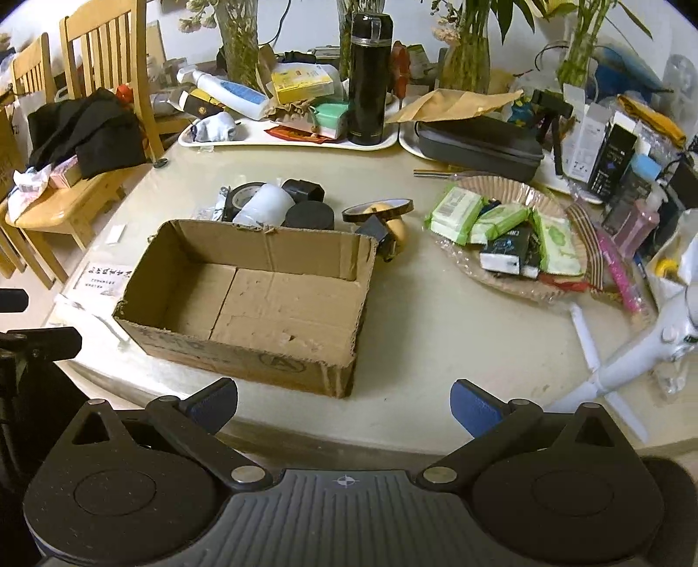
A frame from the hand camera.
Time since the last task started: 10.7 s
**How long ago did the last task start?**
The last task started 10.7 seconds ago.

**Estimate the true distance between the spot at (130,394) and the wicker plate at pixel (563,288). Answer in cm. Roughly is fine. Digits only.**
50

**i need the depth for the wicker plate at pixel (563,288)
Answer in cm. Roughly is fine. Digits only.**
32

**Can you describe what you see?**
I see a cluttered table with an empty cardboard box, a round basket of green and black packets, rolls of tape, vases of flowers and wooden chairs to the left, with my gripper in front.

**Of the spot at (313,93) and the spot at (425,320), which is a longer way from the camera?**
spot at (313,93)

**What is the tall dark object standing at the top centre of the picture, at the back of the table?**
A black flask

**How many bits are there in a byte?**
Eight bits

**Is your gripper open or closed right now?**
My gripper is open, with its two fingers wide apart.

